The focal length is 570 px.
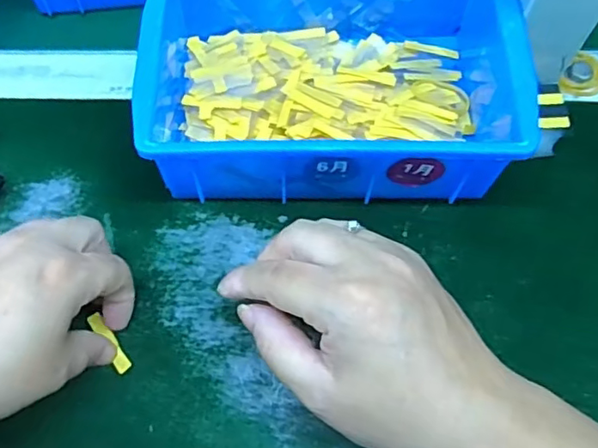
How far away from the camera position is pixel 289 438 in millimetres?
277

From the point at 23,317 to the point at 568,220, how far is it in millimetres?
293

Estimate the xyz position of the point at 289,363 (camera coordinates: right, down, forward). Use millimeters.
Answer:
(-4, 56, 228)

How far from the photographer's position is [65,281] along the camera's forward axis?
9.18 inches

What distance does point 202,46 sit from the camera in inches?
14.36

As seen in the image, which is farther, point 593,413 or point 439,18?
point 439,18

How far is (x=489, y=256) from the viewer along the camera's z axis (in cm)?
32.5

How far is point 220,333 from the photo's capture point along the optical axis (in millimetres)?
299

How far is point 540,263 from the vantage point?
32.4 cm

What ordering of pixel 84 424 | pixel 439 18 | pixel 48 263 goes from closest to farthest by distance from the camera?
pixel 48 263 < pixel 84 424 < pixel 439 18

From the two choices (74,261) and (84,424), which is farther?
(84,424)

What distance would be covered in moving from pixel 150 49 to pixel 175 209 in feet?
0.30

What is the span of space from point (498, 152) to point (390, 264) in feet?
0.33

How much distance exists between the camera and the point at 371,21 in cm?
37.5

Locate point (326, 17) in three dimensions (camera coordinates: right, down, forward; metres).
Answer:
(0.017, -0.131, 0.368)

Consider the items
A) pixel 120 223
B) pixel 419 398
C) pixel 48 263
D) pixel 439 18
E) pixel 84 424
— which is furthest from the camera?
pixel 439 18

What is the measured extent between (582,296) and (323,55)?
0.665 feet

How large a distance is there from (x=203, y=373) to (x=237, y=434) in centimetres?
3.5

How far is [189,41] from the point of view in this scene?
0.37 m

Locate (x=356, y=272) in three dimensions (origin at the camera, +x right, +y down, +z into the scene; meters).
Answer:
(0.021, 0.018, 0.214)

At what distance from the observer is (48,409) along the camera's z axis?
27.2cm

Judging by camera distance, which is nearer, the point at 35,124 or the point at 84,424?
the point at 84,424

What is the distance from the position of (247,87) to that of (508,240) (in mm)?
173
